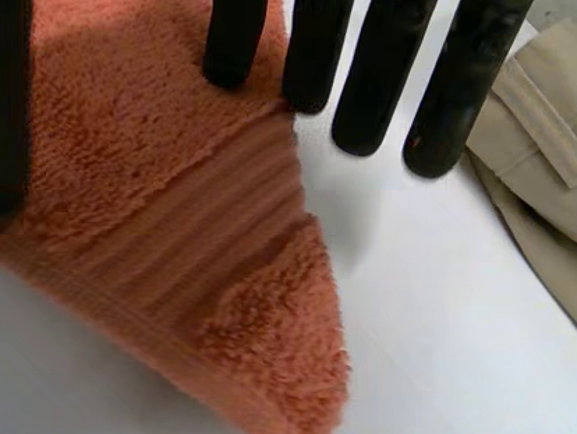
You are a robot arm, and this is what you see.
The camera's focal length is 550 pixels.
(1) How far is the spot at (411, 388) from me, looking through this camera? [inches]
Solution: 7 inches
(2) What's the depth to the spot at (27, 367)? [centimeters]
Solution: 11 centimeters
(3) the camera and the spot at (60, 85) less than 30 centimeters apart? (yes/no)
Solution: yes
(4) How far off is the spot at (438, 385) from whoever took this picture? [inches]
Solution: 7 inches
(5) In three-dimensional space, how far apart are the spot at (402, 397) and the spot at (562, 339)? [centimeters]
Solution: 10 centimeters
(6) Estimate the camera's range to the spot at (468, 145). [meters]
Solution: 0.25 meters
